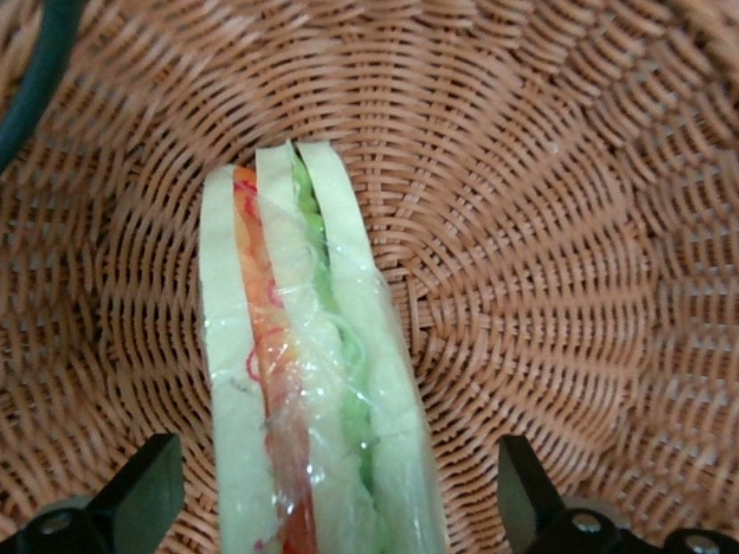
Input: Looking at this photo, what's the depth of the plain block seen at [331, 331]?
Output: No plain block visible
Input: Find the distance between the spot at [606, 85] and the spot at [577, 129].
Output: Approx. 0.7 in
Input: I want to know how far the spot at [321, 125] is from the spot at [224, 221].
Output: Approx. 2.3 in
